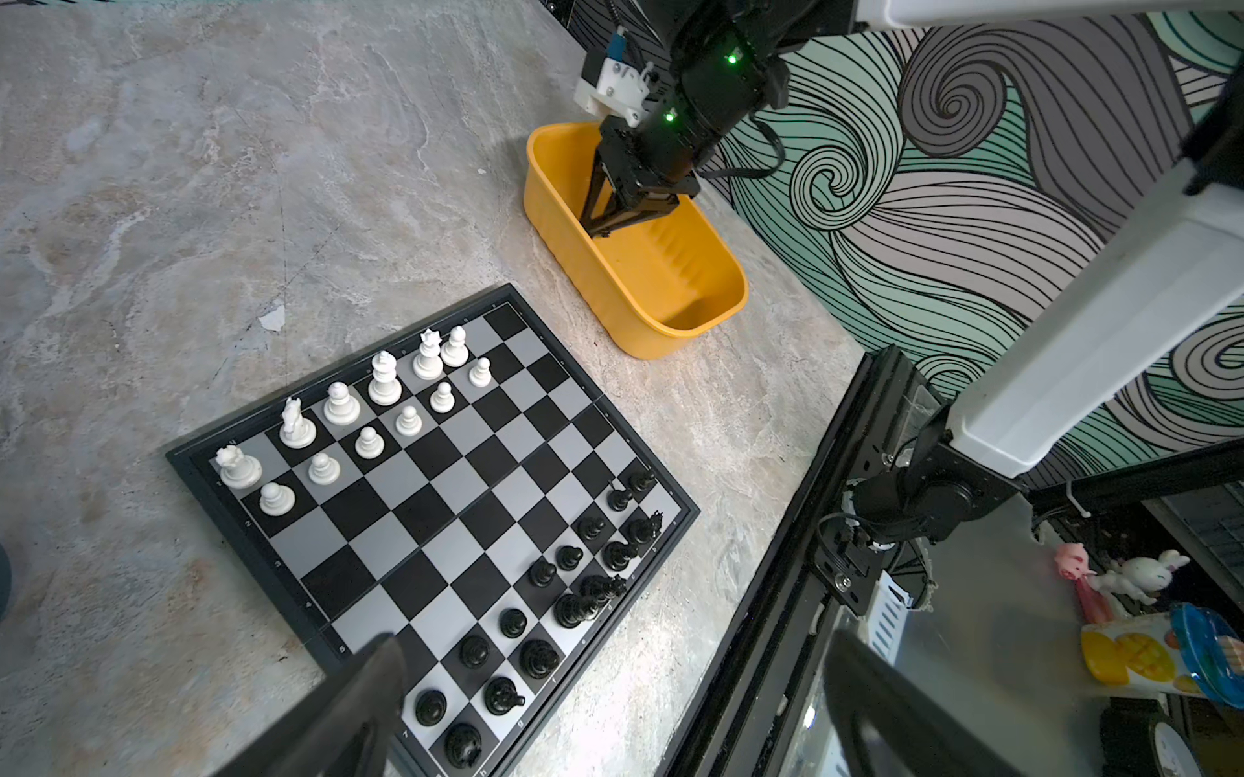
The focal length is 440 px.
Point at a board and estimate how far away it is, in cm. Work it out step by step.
Pixel: (403, 548)
Edges: (339, 363), (577, 676)
Size in pixels = sqrt((577 - 339)^2 + (676 - 363)^2) = 393 px
Real size ≈ 24.9 cm
Depth = focal length * real size / size in pixels = 440 * 24.9 / 393 = 27.9 cm
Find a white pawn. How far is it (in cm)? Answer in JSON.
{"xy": [343, 406], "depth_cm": 27.7}
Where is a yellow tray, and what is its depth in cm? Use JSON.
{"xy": [658, 279], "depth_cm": 50.0}
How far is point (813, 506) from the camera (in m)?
0.455
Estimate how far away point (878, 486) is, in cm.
42.4
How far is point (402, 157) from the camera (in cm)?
42.3
